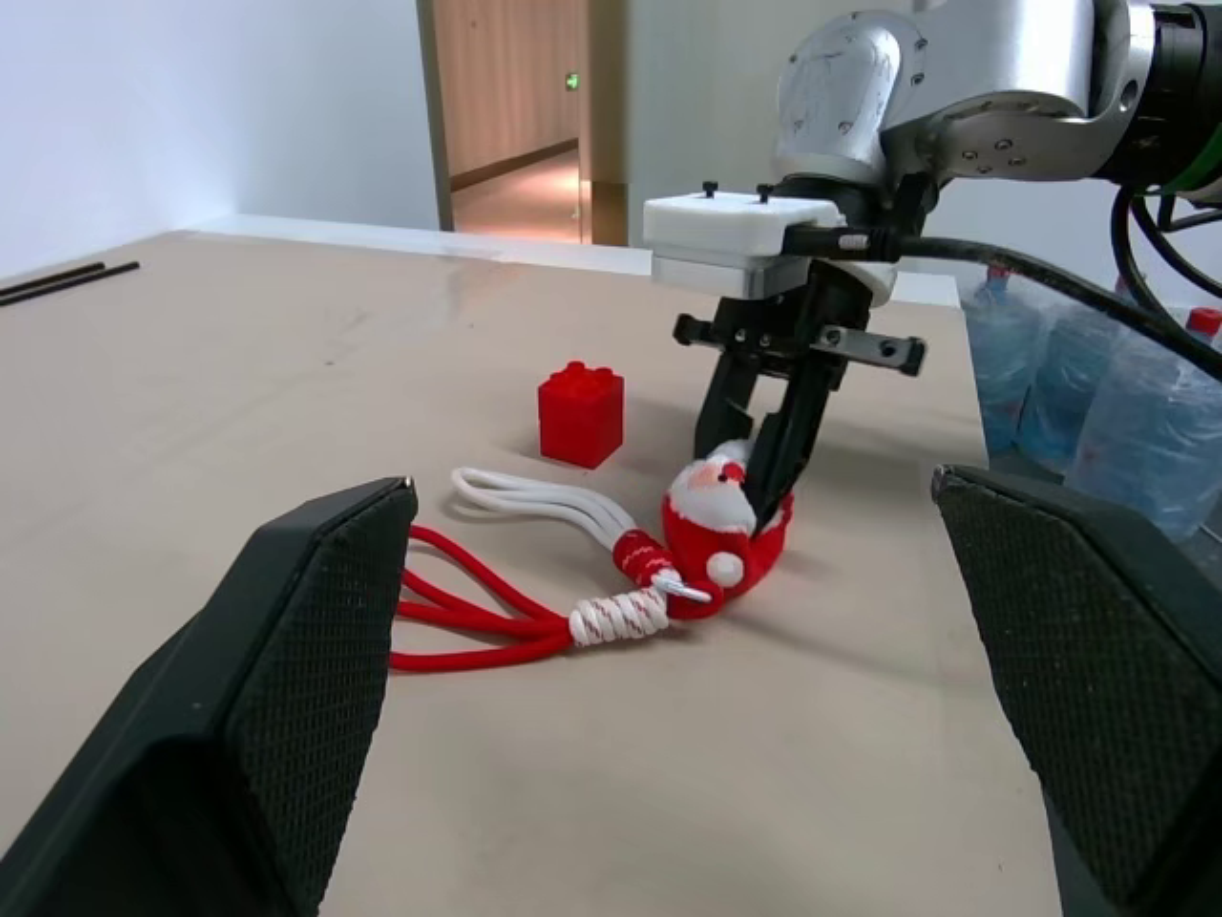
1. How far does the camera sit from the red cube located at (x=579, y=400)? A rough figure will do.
13 inches, roughly.
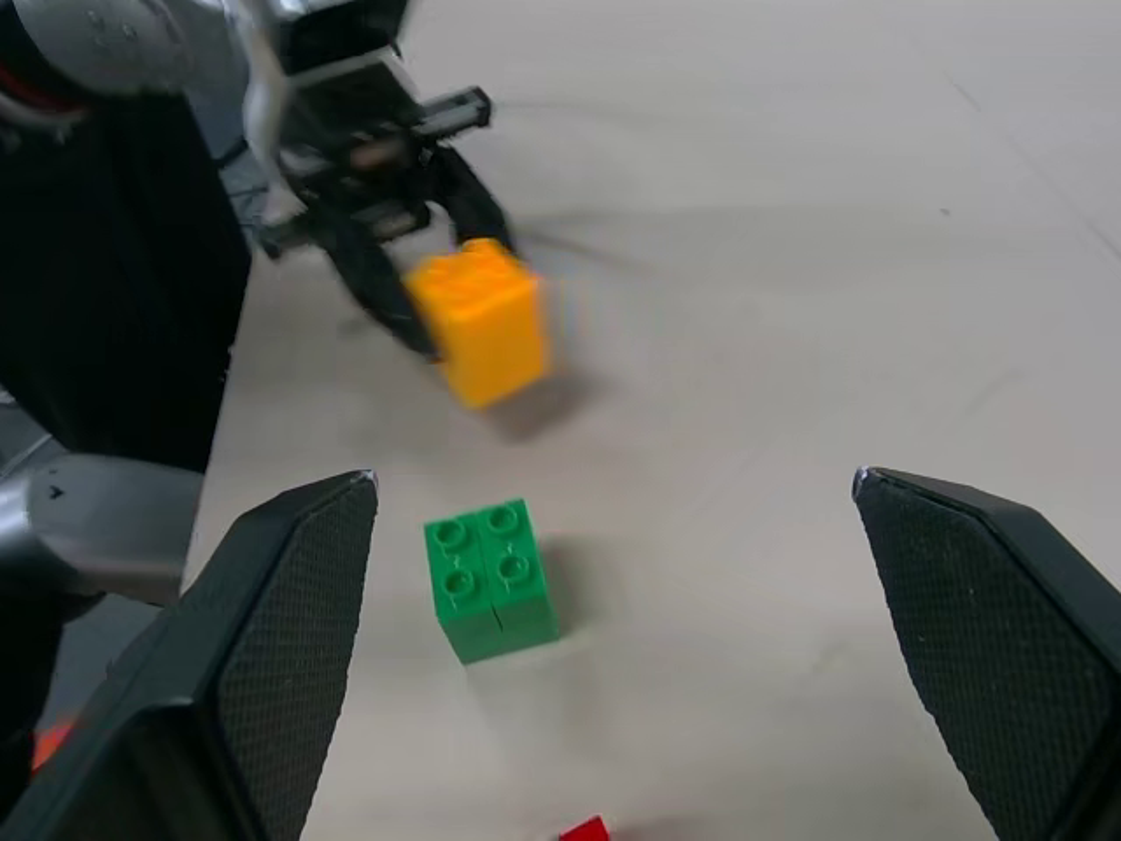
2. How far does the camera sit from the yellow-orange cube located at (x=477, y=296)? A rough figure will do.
8 inches, roughly.
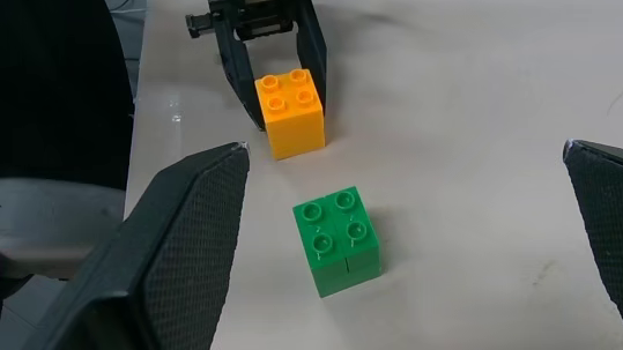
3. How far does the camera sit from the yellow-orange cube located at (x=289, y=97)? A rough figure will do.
9 inches, roughly.
